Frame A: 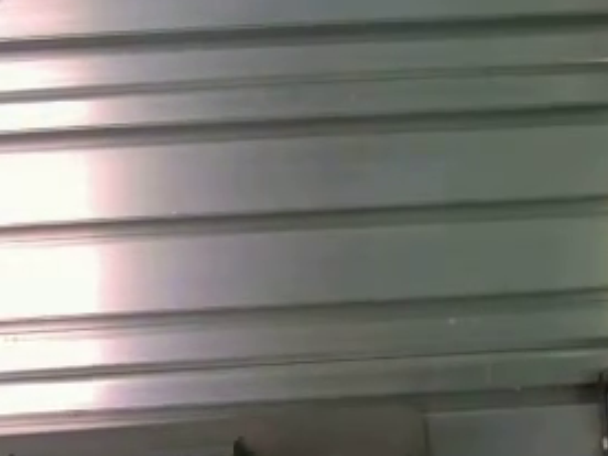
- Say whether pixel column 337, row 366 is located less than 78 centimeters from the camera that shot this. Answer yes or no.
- yes
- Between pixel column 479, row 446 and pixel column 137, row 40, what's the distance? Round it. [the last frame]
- 22 centimeters
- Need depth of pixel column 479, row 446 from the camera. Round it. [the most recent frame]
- 36 centimeters
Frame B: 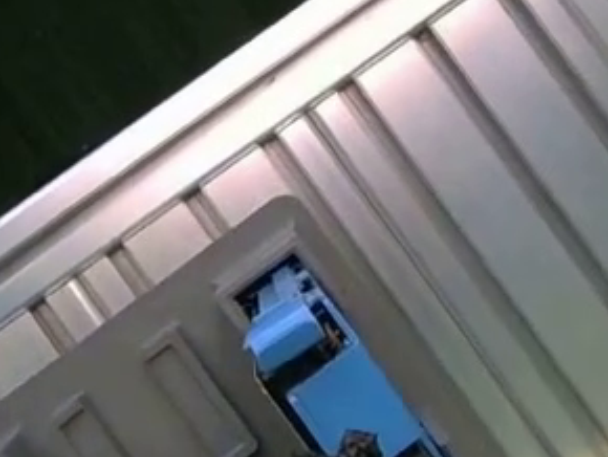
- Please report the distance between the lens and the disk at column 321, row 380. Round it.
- 19 centimeters
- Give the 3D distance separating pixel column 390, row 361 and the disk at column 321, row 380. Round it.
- 16 centimeters
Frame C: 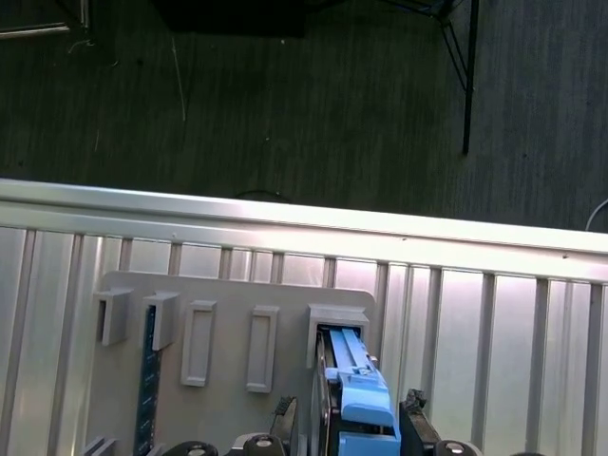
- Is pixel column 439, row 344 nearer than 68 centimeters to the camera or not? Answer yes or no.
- yes
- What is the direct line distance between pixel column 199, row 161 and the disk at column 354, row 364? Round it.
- 103 centimeters
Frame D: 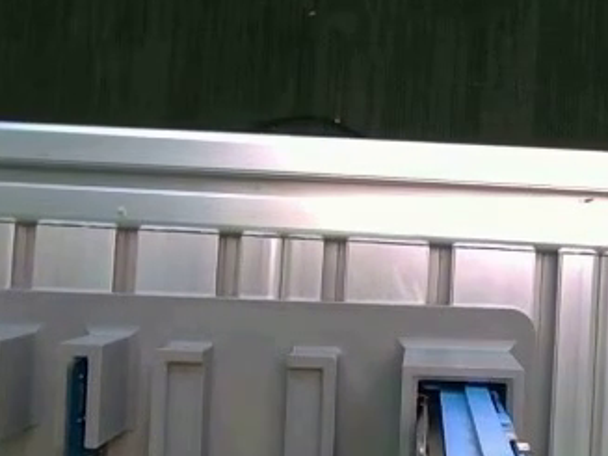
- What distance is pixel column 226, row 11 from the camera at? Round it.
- 111 centimeters
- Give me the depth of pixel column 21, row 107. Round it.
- 116 centimeters
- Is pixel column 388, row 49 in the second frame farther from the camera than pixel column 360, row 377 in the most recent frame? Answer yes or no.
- yes
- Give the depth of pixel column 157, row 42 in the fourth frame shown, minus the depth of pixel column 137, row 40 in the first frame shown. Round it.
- 74 centimeters
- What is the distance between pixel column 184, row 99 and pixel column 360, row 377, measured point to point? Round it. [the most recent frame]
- 91 centimeters
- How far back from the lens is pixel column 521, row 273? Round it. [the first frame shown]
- 37 centimeters
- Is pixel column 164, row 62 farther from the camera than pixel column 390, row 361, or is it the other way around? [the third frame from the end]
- pixel column 164, row 62
